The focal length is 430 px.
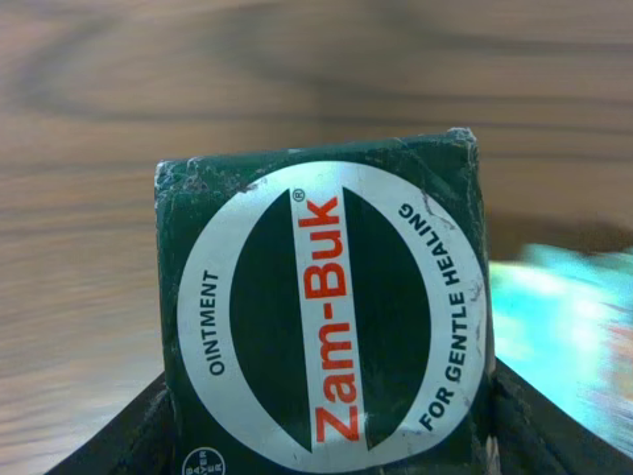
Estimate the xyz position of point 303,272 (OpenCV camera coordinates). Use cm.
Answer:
(-0.2, 0.6, 7.3)

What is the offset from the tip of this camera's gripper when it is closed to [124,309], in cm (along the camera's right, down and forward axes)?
(-8.7, -0.2, 9.8)

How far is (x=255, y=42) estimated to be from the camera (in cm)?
20.2

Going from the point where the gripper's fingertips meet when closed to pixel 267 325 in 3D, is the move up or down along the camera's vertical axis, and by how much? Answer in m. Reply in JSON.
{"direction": "up", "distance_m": 0.020}

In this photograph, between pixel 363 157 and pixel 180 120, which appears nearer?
pixel 363 157

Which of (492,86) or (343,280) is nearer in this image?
(343,280)

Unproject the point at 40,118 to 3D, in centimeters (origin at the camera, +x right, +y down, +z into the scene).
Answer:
(-12.7, -5.5, 19.5)

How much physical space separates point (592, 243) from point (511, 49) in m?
0.103

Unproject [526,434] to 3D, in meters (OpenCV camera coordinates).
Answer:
(0.029, 0.027, 0.059)

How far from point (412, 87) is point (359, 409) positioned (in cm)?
17.3

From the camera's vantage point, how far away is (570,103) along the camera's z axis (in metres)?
0.209

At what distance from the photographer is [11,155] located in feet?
0.636

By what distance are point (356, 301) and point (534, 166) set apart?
17.2cm

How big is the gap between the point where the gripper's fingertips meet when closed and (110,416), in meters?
0.139

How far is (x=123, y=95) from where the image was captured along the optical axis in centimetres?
19.8

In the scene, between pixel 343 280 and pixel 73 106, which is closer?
pixel 343 280

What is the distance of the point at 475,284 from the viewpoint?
0.071 meters

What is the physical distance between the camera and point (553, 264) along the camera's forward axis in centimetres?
18.0

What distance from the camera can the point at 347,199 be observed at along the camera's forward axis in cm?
7.5

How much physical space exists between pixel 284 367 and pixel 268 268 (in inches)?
0.66

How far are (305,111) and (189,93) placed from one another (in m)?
0.055

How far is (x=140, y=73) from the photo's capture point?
199mm

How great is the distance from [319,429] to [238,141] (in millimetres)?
155

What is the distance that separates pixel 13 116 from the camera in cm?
19.5

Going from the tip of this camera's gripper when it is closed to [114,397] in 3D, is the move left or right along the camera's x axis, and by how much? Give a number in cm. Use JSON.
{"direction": "left", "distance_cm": 9.1}
